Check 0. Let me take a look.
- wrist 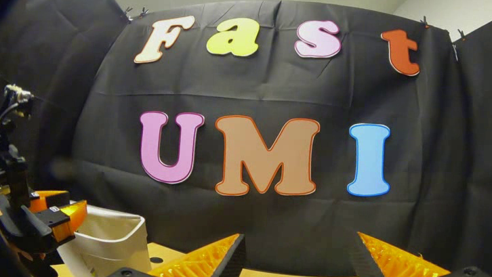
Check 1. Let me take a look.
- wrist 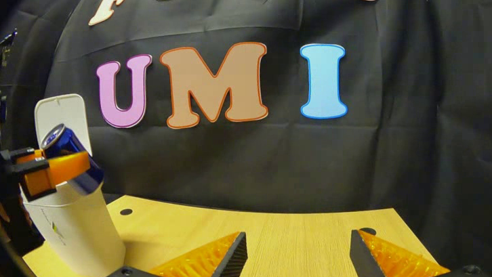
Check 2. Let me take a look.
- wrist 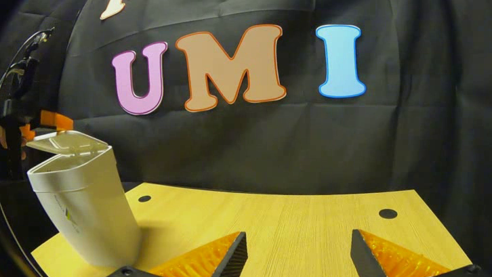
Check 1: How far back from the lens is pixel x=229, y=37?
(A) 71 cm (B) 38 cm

A

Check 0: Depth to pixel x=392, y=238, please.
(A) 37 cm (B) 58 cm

B

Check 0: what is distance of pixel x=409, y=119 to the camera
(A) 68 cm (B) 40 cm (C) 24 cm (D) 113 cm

A

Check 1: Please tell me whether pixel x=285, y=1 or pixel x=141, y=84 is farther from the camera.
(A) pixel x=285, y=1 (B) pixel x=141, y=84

B

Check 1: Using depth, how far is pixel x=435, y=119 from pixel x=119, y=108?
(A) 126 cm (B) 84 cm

A

